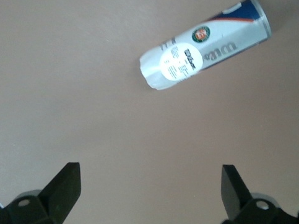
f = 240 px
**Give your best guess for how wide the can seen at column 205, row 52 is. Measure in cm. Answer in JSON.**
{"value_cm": 6.7}

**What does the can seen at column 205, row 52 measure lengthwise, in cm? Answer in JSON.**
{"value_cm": 21.1}

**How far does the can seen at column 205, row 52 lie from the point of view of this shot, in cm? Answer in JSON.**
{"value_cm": 37.7}

